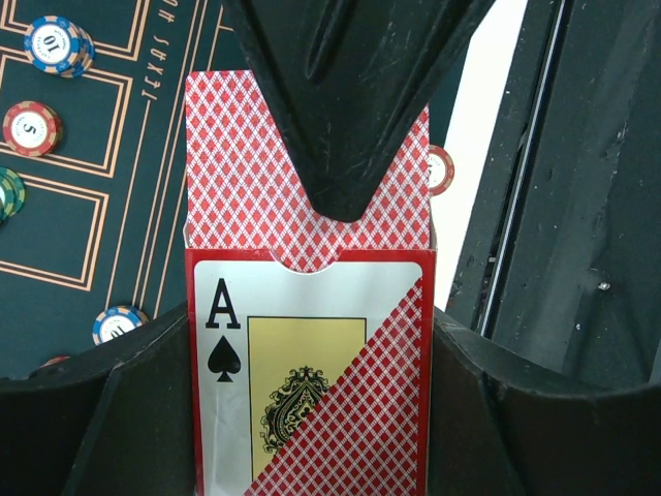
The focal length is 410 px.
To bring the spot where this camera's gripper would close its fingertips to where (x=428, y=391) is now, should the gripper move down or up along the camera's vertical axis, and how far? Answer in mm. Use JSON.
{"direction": "down", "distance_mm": 19}

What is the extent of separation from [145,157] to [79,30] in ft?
0.33

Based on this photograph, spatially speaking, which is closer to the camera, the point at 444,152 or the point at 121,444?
the point at 121,444

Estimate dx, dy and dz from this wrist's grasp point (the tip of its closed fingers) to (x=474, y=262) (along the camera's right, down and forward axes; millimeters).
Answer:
(122, -9, 174)

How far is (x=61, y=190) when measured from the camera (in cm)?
31.6

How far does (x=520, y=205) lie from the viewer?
0.32 m

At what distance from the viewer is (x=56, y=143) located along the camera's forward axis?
1.001 feet

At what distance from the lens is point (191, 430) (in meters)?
0.11

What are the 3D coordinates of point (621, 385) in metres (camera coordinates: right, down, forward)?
(0.237, 0.108, 0.324)

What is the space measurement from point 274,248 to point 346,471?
0.06 meters

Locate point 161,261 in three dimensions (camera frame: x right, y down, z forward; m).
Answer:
(-0.131, 0.007, 0.319)

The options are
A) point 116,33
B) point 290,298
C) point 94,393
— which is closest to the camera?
point 94,393

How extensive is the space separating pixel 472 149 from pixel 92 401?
0.31m

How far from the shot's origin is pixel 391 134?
88 millimetres

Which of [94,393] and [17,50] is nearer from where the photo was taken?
[94,393]

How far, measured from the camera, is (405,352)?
0.344 feet

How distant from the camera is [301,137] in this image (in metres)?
0.09

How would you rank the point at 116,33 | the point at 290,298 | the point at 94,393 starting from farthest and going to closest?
the point at 116,33, the point at 290,298, the point at 94,393

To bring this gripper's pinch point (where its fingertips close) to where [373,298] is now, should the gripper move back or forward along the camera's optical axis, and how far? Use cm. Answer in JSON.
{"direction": "back", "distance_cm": 4.5}

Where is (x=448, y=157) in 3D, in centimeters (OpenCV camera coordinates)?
(9.3, -7.3, 31.2)

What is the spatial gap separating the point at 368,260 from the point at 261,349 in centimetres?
3.6

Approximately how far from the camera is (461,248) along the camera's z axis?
0.32m

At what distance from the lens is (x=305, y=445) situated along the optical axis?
0.352ft

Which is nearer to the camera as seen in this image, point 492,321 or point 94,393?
point 94,393

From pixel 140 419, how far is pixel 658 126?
0.40 meters

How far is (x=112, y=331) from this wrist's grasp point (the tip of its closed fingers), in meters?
0.23

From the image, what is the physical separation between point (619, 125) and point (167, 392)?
0.37 metres
